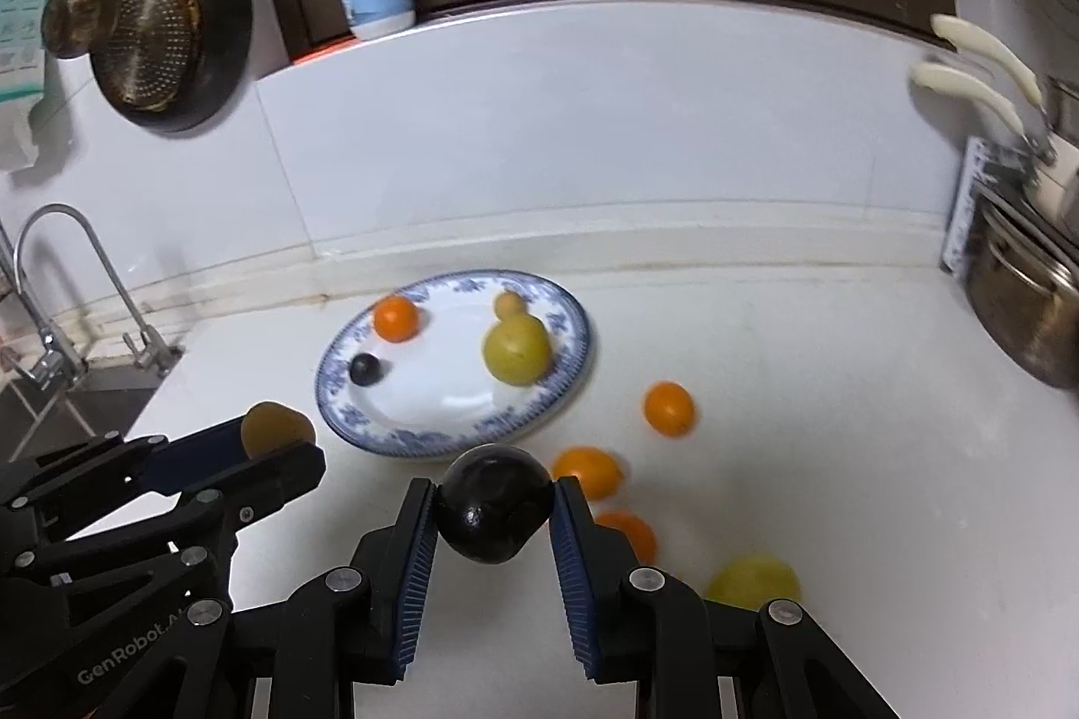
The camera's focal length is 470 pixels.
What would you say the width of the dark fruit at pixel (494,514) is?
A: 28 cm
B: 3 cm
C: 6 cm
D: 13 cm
B

